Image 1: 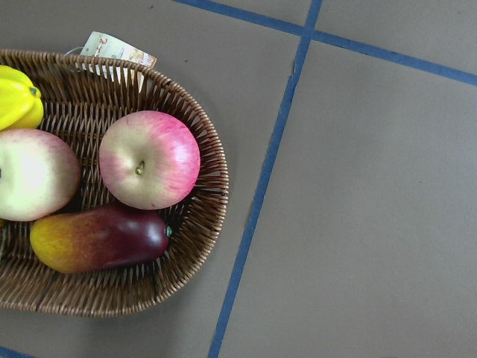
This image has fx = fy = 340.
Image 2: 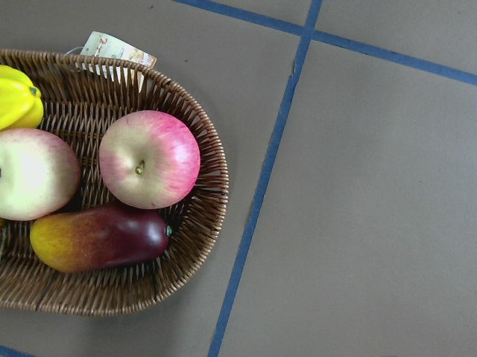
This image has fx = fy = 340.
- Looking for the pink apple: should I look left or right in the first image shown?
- Left
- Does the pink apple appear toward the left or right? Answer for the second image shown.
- Left
